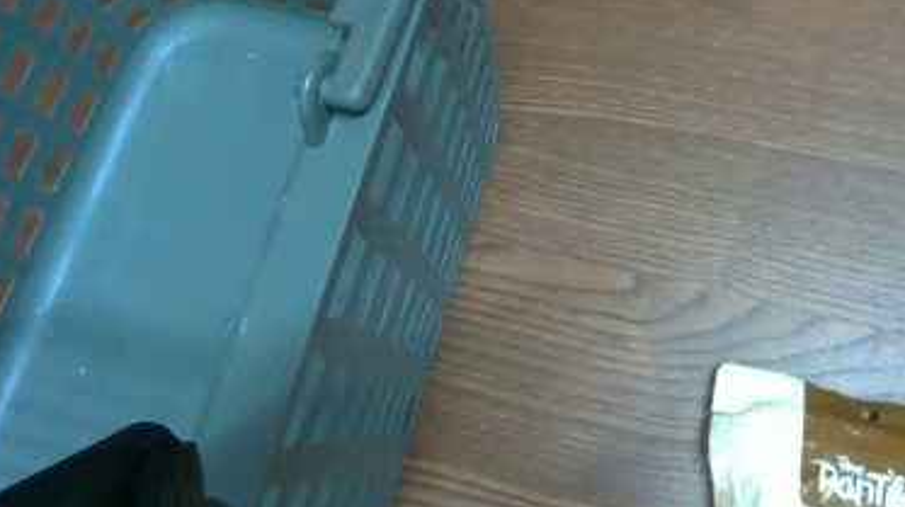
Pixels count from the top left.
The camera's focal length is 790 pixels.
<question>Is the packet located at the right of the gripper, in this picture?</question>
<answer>yes</answer>
